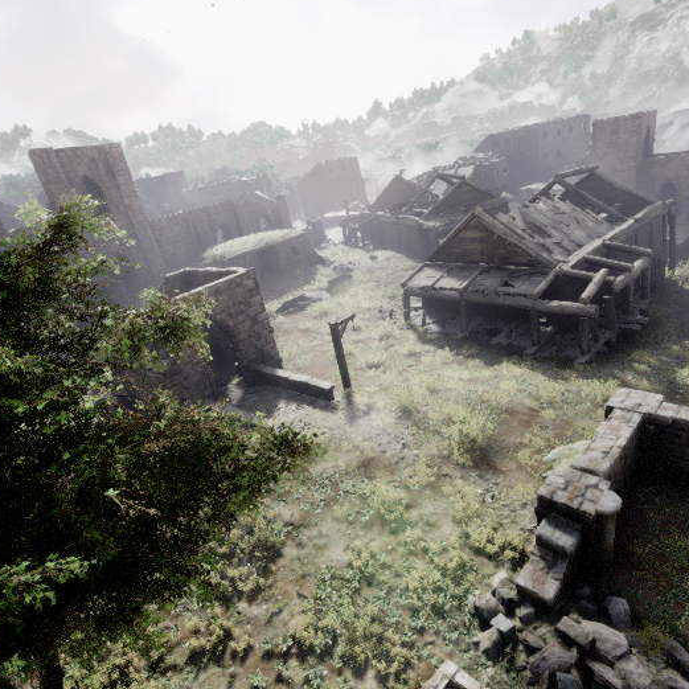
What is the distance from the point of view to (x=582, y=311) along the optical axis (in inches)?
736

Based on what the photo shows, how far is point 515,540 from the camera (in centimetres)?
1087

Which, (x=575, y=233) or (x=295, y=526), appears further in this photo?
(x=575, y=233)

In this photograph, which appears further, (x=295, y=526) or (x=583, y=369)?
(x=583, y=369)

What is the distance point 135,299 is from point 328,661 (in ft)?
104

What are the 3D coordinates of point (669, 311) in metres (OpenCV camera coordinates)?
(19.98, -2.02, 25.24)

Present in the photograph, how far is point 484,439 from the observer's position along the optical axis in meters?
14.9

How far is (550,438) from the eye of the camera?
14687 millimetres

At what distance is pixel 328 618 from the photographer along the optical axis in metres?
9.37

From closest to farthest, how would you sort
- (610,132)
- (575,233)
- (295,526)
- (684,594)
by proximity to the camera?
(684,594), (295,526), (575,233), (610,132)

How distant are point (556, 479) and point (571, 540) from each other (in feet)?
5.03

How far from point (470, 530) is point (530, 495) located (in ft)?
8.31

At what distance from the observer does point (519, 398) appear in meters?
16.8

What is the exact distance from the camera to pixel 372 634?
9.15m

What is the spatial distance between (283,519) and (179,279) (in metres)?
15.6

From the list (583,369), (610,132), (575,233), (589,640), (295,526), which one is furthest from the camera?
(610,132)

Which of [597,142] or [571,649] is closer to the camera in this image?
[571,649]

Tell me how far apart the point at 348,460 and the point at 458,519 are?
404cm

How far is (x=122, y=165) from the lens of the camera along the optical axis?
3437cm

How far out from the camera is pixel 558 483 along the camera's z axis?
1031 cm

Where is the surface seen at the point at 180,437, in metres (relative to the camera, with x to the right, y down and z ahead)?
(-2.00, 1.14, 5.25)

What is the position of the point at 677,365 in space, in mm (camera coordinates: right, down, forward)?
(14697, 940, 18072)

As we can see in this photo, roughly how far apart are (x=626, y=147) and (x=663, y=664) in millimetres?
51150
